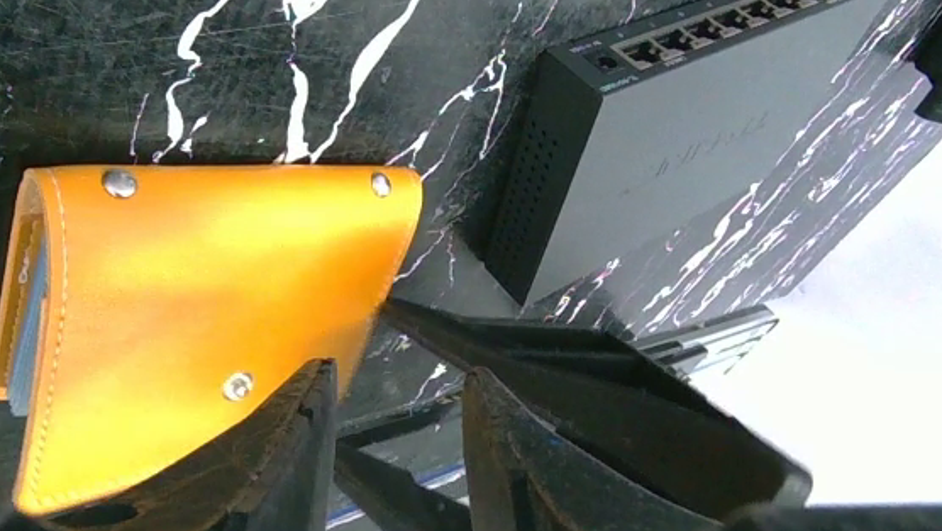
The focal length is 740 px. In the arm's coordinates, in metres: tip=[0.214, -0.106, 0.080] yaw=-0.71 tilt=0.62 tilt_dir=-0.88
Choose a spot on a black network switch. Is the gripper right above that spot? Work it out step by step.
Black network switch: at (676, 95)
Going straight down, the gripper lands at: (275, 220)
Offset right in the image ≈ 0.136 m
Offset up in the image ≈ -0.023 m (as if seen from straight overhead; perspective puts the point's pixel above the landing spot)
Image right, in the arm's axes = (cos(yaw), sin(yaw)) = (cos(-0.71), sin(-0.71)) = (0.758, -0.652)
Image up, in the arm's axes = (-sin(yaw), cos(yaw)) = (0.652, 0.758)
Move = offset right × image right + offset up × image up = 0.136 × (0.758, -0.652) + (-0.023) × (0.652, 0.758) = (0.088, -0.106) m
Target = tip + move = (0.214, -0.106) + (0.088, -0.106) = (0.302, -0.212) m
Length of the move = √(0.088² + (-0.106)²) = 0.138 m
Lined up (within 0.02 m)? 0.138 ≥ 0.02, so no
